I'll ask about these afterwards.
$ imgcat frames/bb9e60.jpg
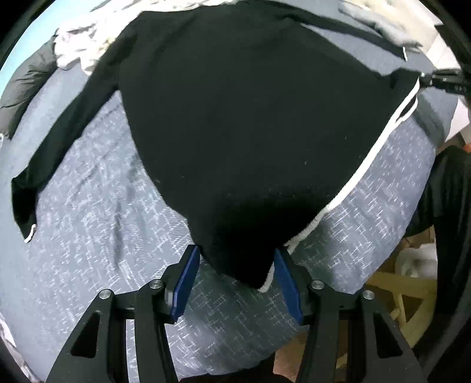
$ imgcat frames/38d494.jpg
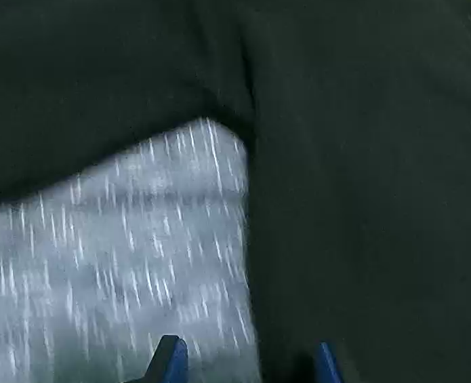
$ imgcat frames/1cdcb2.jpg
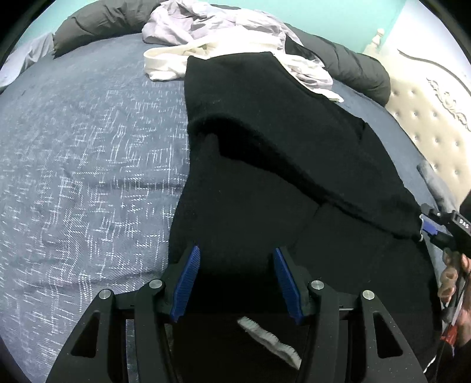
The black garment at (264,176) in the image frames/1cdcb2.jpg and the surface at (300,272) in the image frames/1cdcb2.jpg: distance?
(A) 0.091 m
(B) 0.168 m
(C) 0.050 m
(A)

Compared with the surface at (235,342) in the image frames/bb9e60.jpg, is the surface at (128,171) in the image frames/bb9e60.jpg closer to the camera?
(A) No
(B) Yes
(A)

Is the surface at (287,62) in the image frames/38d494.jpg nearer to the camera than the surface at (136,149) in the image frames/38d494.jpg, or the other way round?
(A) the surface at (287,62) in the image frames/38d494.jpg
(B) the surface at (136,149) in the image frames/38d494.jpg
(B)

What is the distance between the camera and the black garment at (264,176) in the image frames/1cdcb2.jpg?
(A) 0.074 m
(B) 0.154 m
(B)

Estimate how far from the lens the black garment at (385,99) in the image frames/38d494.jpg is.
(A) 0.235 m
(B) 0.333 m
(A)

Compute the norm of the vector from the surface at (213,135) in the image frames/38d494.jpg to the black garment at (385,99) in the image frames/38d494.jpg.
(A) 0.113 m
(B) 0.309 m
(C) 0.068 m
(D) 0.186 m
(A)

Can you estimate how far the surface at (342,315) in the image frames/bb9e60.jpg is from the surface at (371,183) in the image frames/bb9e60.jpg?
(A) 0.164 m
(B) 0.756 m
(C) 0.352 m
(A)

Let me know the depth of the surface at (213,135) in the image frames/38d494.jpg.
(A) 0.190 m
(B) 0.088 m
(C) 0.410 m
(A)

